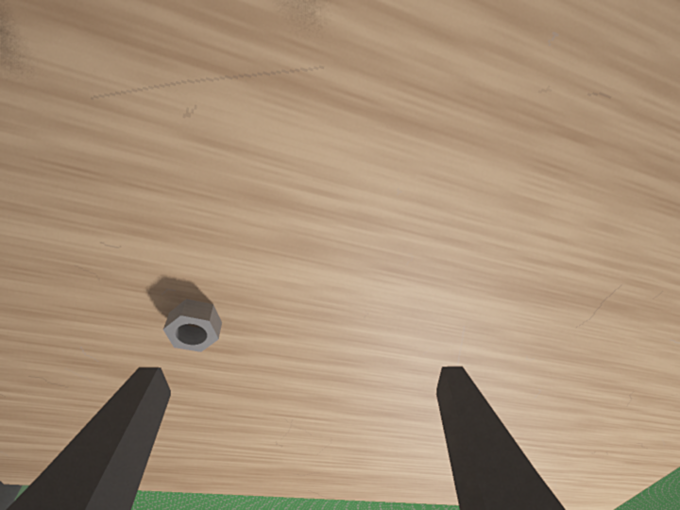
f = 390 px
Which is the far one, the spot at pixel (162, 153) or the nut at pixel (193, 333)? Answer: nut at pixel (193, 333)
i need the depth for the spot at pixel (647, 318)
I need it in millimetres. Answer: 199
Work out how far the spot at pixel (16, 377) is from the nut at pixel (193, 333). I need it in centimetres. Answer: 8.9
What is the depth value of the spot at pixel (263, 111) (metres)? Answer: 0.122
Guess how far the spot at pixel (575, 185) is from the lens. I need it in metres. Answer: 0.149
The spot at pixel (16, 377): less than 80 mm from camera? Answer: no
